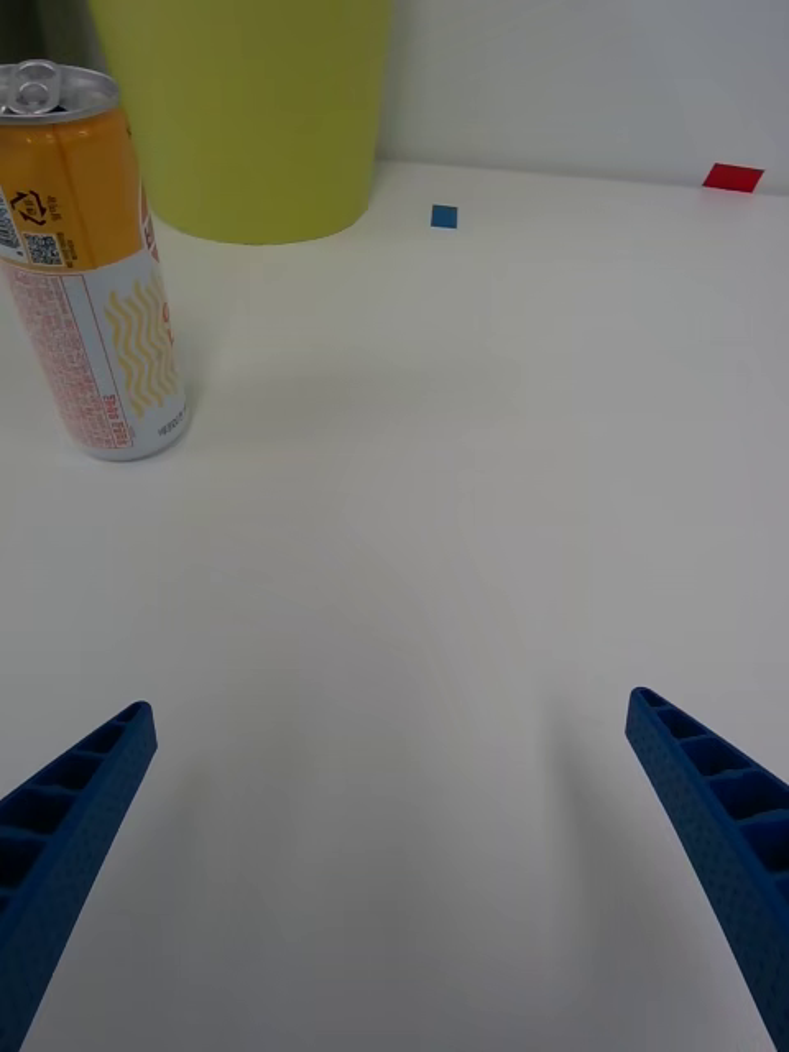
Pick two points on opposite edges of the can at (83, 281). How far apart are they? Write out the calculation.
Physical size ≈ 13.8 cm
Opposite edges: (40, 61), (119, 461)
Size in pixels = sqrt((119 - 40)^2 + (461 - 61)^2) = 408 px
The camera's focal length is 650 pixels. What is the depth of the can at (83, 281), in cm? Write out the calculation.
Depth = focal length * physical size / size in pixels = 650 * 13.8 / 408 = 22.0 cm
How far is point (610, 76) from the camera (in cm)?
49.2
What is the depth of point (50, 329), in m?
0.22
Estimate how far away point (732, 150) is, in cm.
52.8
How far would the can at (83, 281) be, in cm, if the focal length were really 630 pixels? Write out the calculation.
Depth = focal length * physical size / size in pixels = 630 * 13.8 / 408 = 21.3 cm
